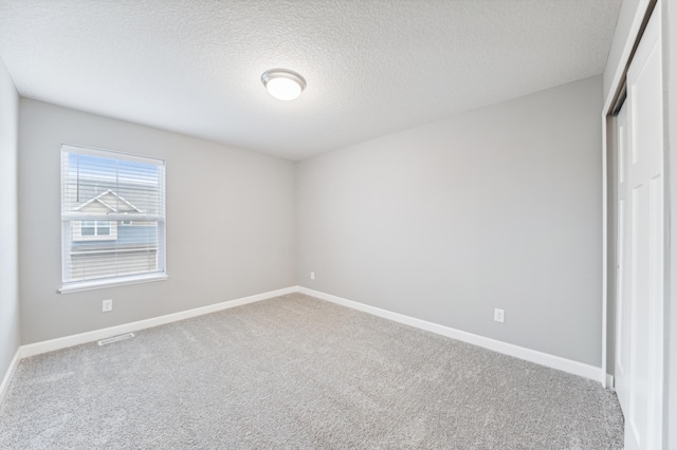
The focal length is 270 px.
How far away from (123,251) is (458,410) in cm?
369

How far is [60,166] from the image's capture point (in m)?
2.68

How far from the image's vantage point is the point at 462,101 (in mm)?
2568

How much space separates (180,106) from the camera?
263 cm

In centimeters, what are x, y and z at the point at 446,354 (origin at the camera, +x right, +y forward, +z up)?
(103, 253, -123)

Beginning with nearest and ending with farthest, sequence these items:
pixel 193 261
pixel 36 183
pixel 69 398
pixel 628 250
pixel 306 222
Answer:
pixel 628 250, pixel 69 398, pixel 36 183, pixel 193 261, pixel 306 222

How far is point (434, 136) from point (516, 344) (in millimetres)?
2262

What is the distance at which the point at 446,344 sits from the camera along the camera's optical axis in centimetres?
272

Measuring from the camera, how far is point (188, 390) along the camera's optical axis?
200cm

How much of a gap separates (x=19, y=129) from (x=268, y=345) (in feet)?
10.1

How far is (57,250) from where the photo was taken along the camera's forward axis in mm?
2658

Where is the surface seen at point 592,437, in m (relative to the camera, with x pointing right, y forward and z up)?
(1.47, 1.54, -1.23)

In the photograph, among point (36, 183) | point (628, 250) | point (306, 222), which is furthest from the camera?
point (306, 222)

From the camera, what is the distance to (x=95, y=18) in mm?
1535

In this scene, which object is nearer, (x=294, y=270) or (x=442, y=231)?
(x=442, y=231)

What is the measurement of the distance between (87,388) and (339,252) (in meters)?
2.96

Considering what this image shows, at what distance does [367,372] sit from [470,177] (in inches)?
83.8

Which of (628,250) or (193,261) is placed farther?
(193,261)

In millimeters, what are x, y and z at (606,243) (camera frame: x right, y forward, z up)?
(2000, 1990, -138)

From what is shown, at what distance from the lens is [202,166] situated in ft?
12.0

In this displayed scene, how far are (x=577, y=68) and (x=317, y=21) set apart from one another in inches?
78.0

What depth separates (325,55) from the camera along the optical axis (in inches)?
74.0

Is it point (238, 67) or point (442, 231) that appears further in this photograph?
point (442, 231)
